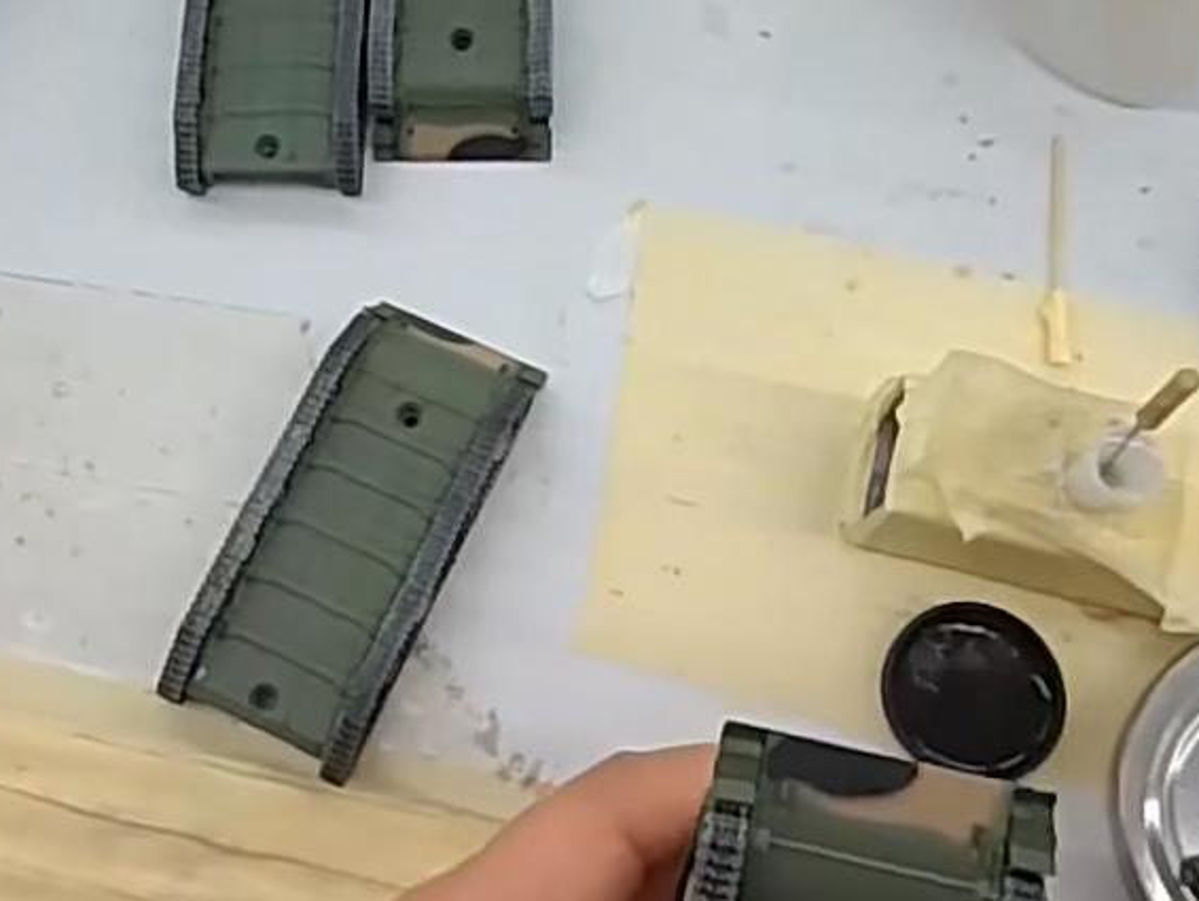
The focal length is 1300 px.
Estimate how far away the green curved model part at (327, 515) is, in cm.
27.8
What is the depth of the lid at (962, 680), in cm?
27.0
